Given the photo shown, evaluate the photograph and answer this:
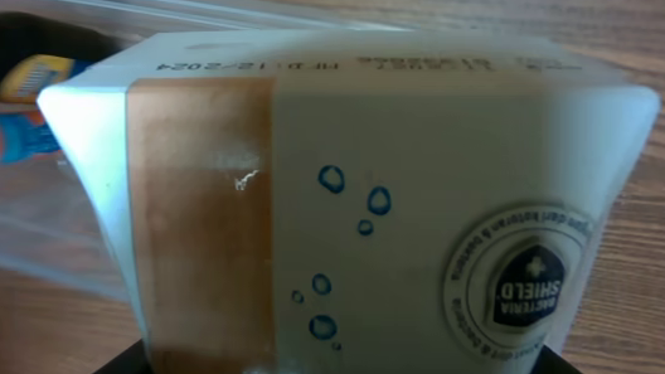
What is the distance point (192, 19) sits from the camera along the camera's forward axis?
25.7 centimetres

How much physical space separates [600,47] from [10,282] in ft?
1.46

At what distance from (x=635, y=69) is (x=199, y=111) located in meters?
0.25

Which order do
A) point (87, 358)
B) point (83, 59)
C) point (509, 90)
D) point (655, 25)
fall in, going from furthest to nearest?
point (87, 358) > point (83, 59) > point (655, 25) > point (509, 90)

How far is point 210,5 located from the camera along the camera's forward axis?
0.25 metres

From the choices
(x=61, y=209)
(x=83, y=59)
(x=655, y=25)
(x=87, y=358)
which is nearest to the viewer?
(x=655, y=25)

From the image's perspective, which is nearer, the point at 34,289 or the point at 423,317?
the point at 423,317

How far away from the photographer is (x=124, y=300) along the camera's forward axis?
0.31m

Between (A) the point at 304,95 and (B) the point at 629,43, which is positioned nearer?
(A) the point at 304,95

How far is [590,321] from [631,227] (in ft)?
0.21

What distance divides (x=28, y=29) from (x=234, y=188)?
245 millimetres

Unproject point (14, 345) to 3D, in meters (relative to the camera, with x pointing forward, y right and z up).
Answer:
(0.338, -0.261, -0.130)

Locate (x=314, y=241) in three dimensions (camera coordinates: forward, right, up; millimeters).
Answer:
(53, -2, -7)

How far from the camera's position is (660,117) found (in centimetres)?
22.0

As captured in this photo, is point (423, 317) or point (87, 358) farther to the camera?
point (87, 358)

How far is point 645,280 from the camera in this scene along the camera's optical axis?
0.24 m

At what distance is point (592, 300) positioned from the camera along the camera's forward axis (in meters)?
0.25

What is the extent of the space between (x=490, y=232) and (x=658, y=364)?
283 millimetres

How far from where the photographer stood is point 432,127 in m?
0.05

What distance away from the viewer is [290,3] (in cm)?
24.4

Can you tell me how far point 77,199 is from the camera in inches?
11.79

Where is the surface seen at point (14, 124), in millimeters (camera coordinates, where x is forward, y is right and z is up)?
(220, -173, 34)
